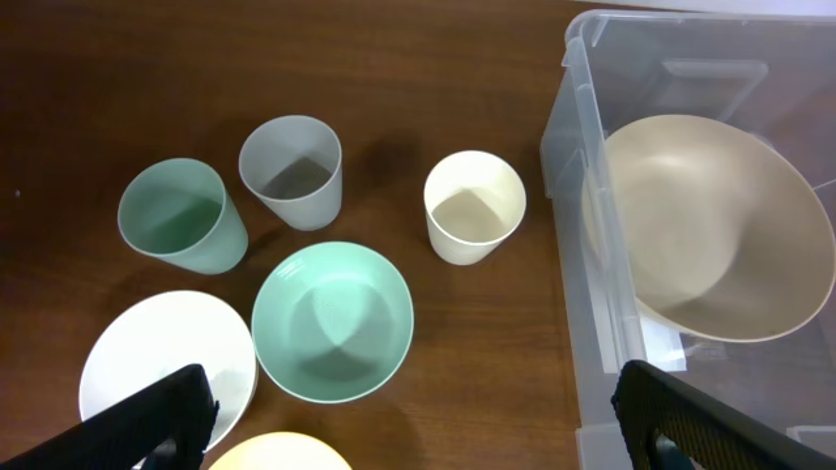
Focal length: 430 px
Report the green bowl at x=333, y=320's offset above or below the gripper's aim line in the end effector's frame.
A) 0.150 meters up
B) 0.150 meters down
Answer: B
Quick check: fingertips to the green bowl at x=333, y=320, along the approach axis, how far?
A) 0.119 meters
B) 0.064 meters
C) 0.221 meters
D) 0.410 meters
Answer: C
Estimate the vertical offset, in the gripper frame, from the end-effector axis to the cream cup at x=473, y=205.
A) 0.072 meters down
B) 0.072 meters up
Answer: A
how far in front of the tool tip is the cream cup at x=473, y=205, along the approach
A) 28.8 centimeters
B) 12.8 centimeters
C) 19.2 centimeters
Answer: A
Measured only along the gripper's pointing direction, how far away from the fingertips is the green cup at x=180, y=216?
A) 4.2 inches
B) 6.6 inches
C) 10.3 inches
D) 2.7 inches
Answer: C
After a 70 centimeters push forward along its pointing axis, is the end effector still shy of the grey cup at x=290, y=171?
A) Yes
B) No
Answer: B
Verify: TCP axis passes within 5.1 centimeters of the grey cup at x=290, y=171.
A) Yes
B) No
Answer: B
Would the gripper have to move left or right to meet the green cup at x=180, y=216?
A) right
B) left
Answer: B
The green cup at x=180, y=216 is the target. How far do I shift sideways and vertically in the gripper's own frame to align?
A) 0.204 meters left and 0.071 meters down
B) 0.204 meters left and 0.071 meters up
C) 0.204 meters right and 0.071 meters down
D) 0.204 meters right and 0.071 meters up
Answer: A
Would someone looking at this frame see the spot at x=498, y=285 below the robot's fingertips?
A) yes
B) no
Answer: B
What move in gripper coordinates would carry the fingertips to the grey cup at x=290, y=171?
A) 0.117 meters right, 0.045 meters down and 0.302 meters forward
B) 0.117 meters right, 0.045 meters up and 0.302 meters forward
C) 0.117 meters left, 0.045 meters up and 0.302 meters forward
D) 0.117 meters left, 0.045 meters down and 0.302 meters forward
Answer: D
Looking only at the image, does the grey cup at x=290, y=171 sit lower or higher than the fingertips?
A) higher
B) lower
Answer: A
